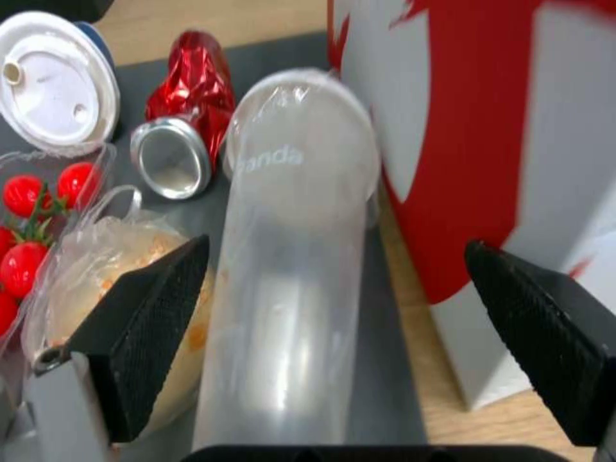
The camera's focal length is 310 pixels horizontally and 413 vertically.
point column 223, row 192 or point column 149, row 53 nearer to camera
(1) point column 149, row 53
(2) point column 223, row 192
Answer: 2
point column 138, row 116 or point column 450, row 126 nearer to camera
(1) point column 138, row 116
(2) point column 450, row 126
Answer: 2
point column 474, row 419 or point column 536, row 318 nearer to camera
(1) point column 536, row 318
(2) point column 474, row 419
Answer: 1
